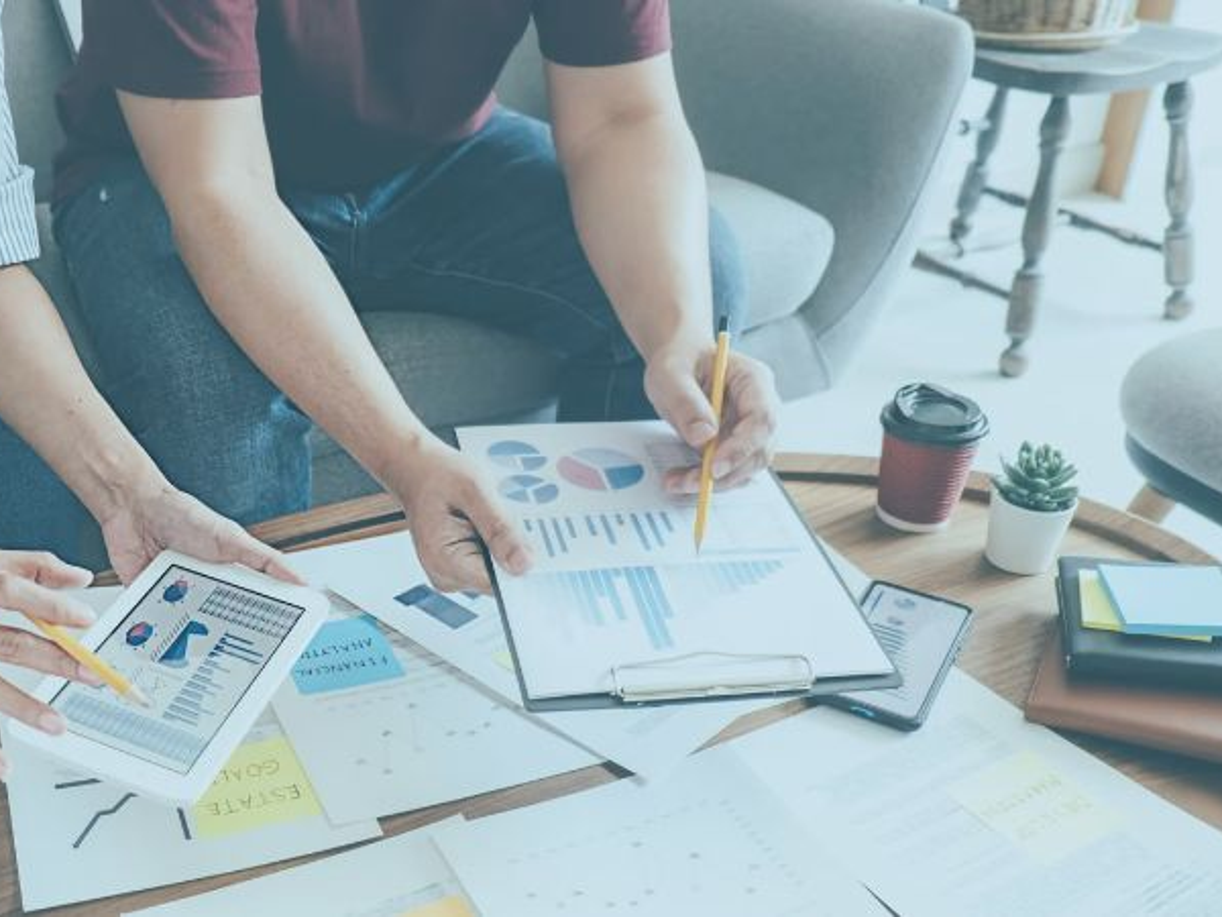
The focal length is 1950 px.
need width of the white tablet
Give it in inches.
4.3 inches

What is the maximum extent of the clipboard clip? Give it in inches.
4.6 inches

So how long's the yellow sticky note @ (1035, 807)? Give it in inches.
3.6 inches

